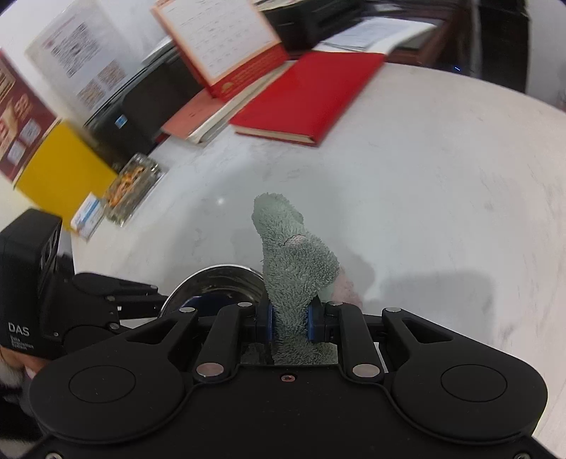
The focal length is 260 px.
Relative to the camera, pixel 411,107 sits at a depth of 30.7 centimetres.
Relative to the camera, pixel 254,106 sits at a depth of 40.7 centimetres.
Relative to the camera, pixel 256,21 sits at a depth of 38.8 centimetres.
Relative to the camera, pixel 375,71 sits at a depth of 38.1 centimetres.
Relative to the camera, pixel 289,94 sits at a depth of 39.2 centimetres.
Relative to the camera, pixel 276,26 sits at a depth of 57.3 centimetres.
Pixel 400,215 lies at roughly 23.6 centimetres from the camera.
